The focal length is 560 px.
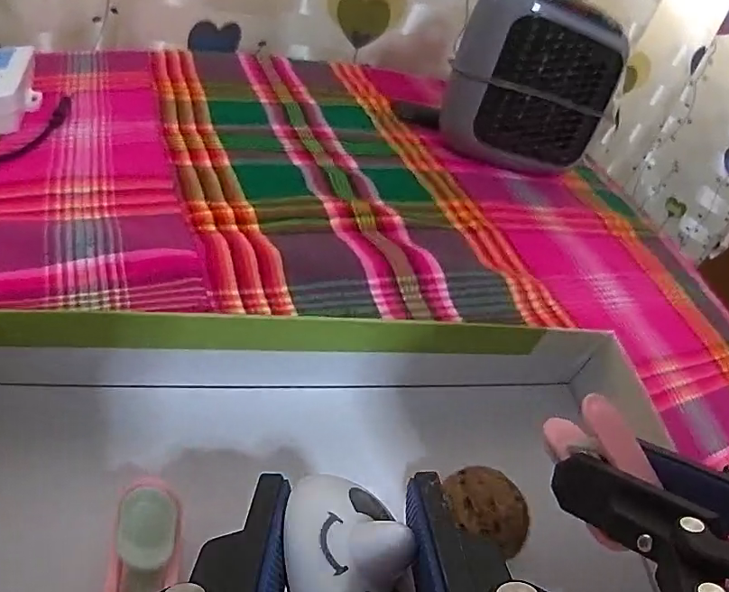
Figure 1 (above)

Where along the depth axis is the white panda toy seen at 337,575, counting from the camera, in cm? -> 9.4
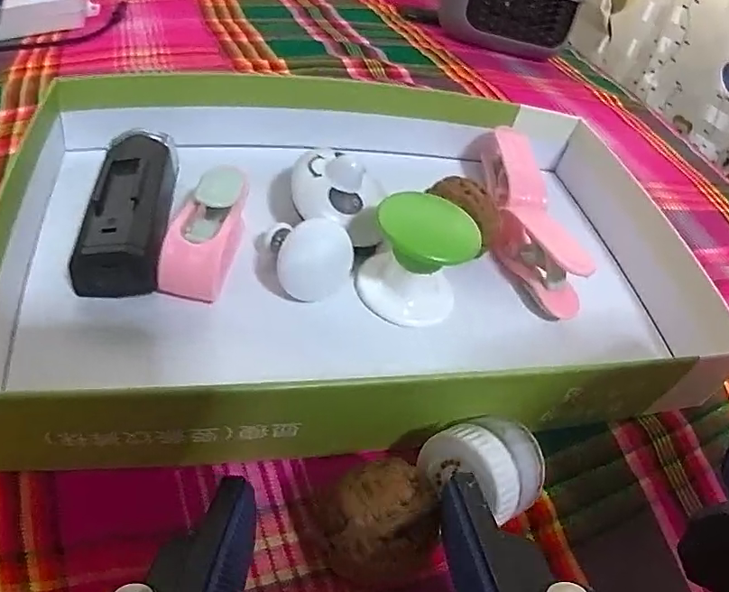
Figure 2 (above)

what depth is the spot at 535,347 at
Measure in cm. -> 18.6
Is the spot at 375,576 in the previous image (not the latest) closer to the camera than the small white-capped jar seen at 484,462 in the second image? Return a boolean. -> true
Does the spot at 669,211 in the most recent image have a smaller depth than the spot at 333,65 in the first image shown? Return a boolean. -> true
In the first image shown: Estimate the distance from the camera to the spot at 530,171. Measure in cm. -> 38.6
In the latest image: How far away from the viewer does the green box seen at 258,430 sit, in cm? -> 12.2
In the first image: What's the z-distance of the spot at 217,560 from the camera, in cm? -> 8.5
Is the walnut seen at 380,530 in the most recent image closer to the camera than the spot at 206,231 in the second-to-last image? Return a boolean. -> true
